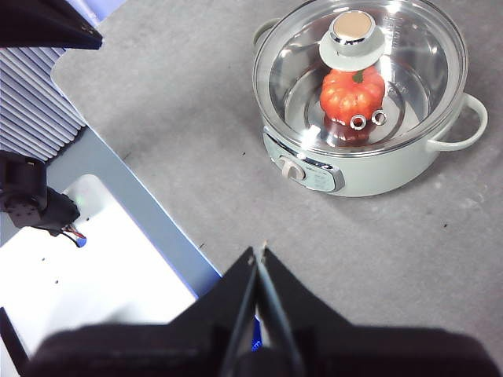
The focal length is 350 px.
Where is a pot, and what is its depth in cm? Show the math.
Position in the image: (368, 170)
Edge pixels: (262, 122), (467, 58)
Apparent size = sqrt((467 - 262)^2 + (122 - 58)^2) = 215 px
Actual size: about 23.2 cm
Depth = focal length * actual size / apparent size = 350 * 23.2 / 215 = 37.8 cm
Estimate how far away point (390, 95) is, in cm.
51.0
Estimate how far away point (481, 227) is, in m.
0.440
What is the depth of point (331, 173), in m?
0.405
